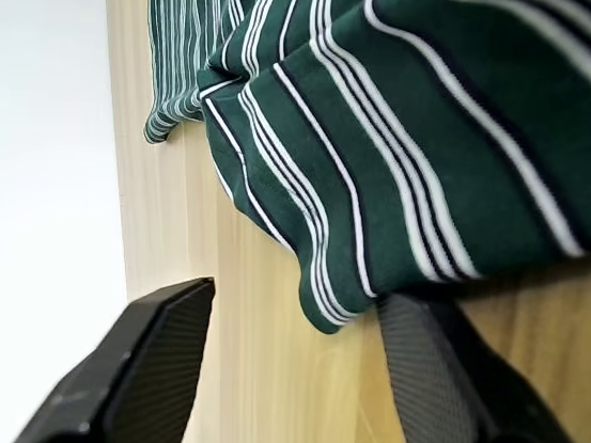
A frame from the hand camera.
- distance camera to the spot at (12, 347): 21.0 inches
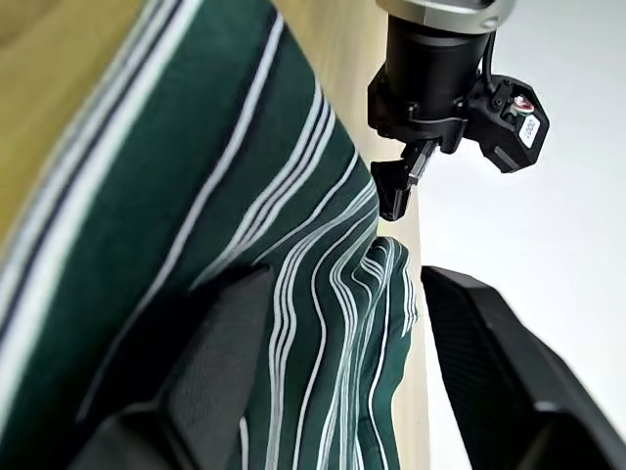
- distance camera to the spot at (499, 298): 2.8 inches
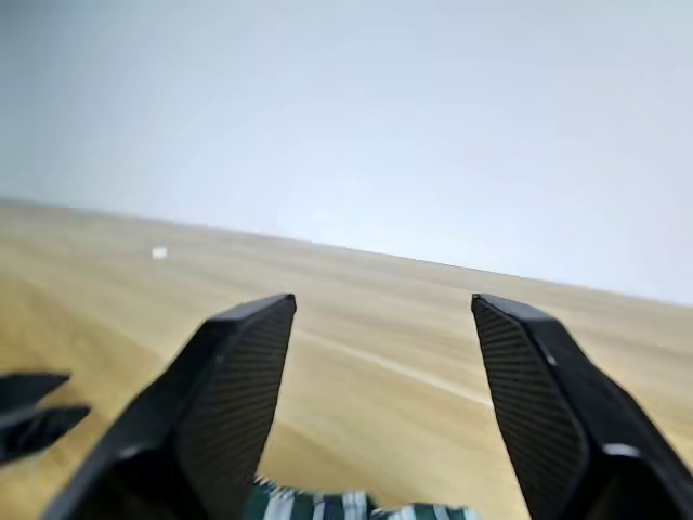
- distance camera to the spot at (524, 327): 2.7 inches
